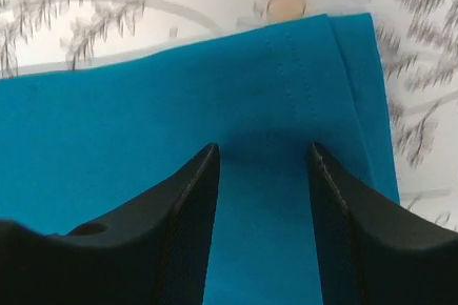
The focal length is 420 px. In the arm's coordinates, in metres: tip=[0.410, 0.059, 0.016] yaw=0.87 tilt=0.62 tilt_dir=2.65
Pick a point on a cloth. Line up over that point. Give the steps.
Cloth: pixel (47, 150)
Spot straight below the gripper: (265, 147)
Offset right in the image: about -0.088 m
Offset up in the image: about -0.005 m
Image right, in the arm's axes = (cos(yaw), sin(yaw)) = (cos(0.87), sin(0.87)) = (0.645, 0.764)
Image up, in the arm's axes = (-sin(yaw), cos(yaw)) = (-0.764, 0.645)
Move = offset right * image right + offset up * image up = -0.088 * (0.645, 0.764) + (-0.005) * (-0.764, 0.645) = (-0.053, -0.070) m
Target = tip + move = (0.410, 0.059) + (-0.053, -0.070) = (0.357, -0.011) m
Distance to move = sqrt((-0.053)^2 + (-0.070)^2) = 0.088 m
Lined up before the move (within 0.02 m)? 0.088 >= 0.02, so no
